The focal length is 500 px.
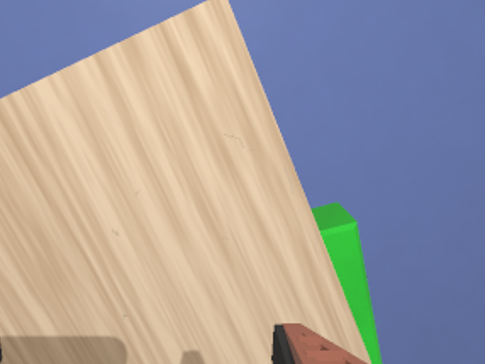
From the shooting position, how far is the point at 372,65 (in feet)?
3.49

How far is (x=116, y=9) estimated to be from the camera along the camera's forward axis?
37.24 inches

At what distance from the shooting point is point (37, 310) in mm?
216

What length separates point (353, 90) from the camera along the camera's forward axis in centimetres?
107.4

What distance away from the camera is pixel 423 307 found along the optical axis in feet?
4.14
